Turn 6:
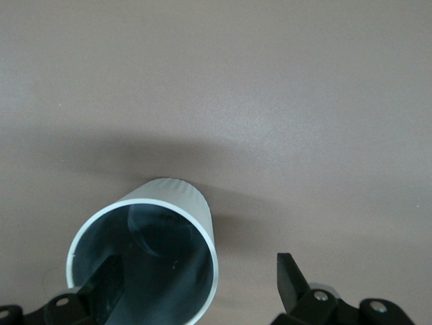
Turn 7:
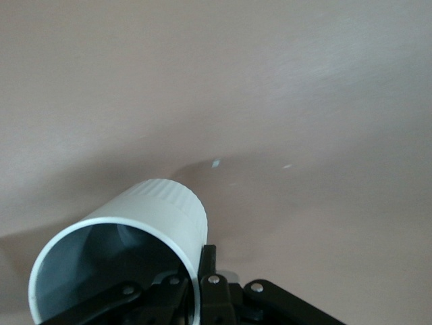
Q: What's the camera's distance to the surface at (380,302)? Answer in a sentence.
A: The distance between the lens and the surface at (380,302) is 270 mm.
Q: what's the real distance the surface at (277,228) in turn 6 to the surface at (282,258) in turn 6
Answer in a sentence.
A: The segment joining the surface at (277,228) in turn 6 and the surface at (282,258) in turn 6 has a length of 96 mm.
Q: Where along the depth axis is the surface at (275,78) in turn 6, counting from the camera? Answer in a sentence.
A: The range from the camera to the surface at (275,78) in turn 6 is 220 mm.
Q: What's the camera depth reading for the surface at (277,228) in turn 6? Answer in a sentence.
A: Seen from the camera, the surface at (277,228) in turn 6 lies at a depth of 233 mm.
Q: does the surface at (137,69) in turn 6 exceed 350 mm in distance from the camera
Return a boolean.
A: false
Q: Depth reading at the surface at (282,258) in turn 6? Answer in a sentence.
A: From the lens, the surface at (282,258) in turn 6 is about 139 mm away.
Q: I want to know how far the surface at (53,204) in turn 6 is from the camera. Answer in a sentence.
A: Relative to the camera, the surface at (53,204) in turn 6 sits at a depth of 226 mm.
